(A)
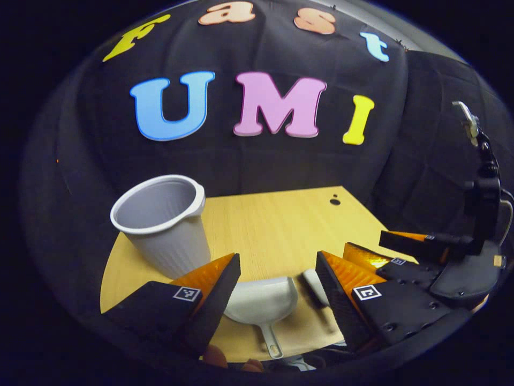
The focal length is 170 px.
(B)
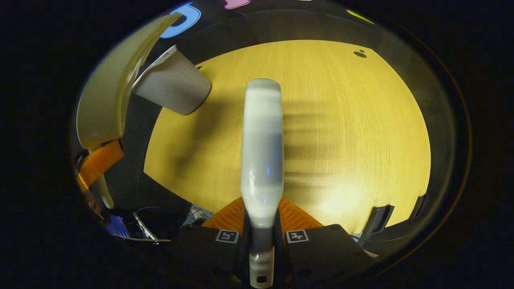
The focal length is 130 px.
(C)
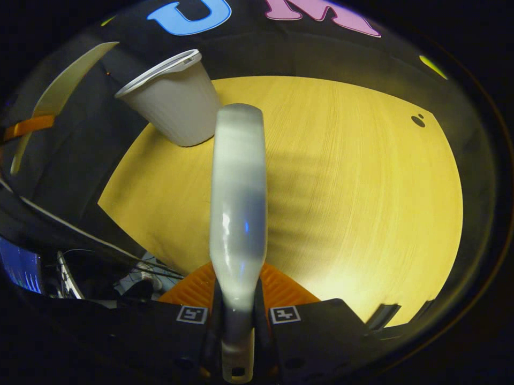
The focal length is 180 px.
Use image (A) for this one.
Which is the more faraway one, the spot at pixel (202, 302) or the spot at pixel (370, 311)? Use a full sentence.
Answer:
Depth comparison of the spot at pixel (202, 302) and the spot at pixel (370, 311): the farther is the spot at pixel (202, 302).
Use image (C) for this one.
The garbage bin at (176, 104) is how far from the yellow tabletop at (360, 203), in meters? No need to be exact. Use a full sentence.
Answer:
The distance of the yellow tabletop at (360, 203) from the garbage bin at (176, 104) is about 0.40 meters.
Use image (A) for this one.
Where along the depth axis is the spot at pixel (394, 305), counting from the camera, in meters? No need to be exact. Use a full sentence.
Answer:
From where the picture was taken, the spot at pixel (394, 305) is about 0.04 meters away.
